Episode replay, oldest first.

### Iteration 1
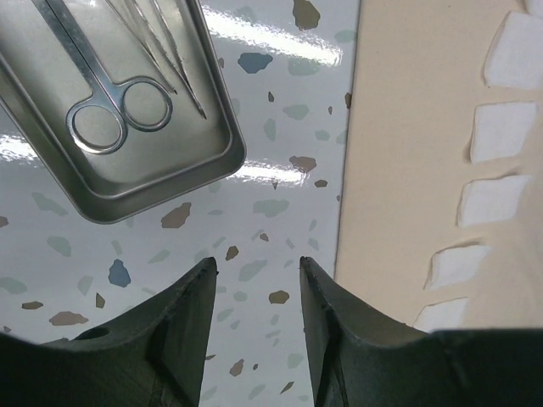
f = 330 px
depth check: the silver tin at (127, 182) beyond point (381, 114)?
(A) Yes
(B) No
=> (B) No
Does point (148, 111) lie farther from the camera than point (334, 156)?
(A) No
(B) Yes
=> (A) No

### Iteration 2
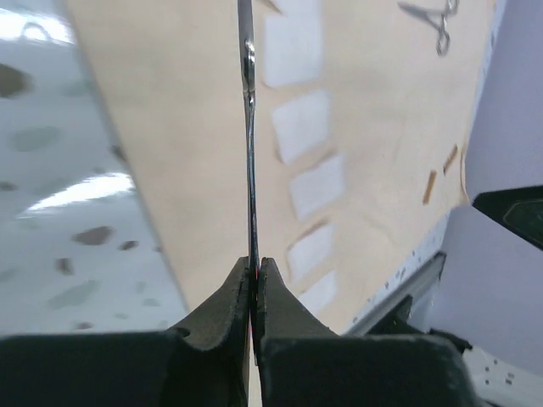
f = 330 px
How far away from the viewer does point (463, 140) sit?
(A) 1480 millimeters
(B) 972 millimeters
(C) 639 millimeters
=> (C) 639 millimeters
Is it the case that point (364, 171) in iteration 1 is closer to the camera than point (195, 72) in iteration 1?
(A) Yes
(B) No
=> (B) No

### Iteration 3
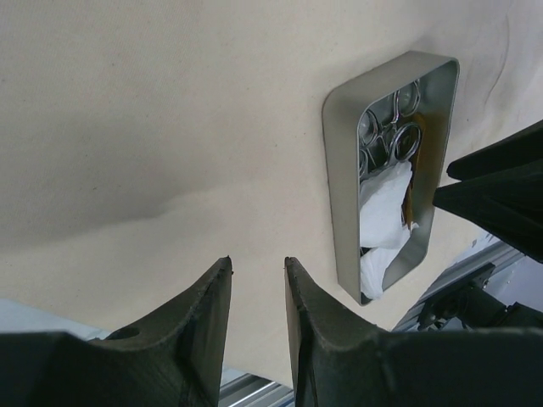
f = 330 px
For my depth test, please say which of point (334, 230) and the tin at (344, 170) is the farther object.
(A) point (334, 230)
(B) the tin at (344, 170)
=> (A) point (334, 230)
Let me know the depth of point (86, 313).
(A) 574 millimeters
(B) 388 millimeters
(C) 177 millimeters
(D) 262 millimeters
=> (C) 177 millimeters
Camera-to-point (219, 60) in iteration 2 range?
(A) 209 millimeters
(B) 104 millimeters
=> (A) 209 millimeters
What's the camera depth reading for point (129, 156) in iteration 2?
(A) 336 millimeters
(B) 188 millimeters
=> (B) 188 millimeters
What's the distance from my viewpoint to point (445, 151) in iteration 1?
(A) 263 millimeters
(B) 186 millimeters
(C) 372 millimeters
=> (A) 263 millimeters
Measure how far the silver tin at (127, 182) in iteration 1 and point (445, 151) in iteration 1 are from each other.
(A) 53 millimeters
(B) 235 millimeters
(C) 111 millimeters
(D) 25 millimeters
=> (B) 235 millimeters
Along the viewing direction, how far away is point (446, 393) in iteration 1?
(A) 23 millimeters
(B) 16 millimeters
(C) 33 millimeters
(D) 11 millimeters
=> (C) 33 millimeters
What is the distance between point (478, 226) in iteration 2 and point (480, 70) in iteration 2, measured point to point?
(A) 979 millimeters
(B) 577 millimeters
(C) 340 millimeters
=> (C) 340 millimeters
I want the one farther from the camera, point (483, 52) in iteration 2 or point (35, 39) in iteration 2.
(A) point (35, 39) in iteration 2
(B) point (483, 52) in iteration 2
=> (B) point (483, 52) in iteration 2
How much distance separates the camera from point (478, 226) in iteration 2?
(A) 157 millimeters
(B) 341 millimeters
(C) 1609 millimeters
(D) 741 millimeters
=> (D) 741 millimeters
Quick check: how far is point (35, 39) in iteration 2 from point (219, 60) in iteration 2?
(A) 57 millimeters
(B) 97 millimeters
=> (B) 97 millimeters
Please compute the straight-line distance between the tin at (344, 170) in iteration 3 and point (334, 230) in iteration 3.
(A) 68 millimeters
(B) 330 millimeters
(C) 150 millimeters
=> (A) 68 millimeters
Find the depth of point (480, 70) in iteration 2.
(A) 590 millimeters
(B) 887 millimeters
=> (A) 590 millimeters
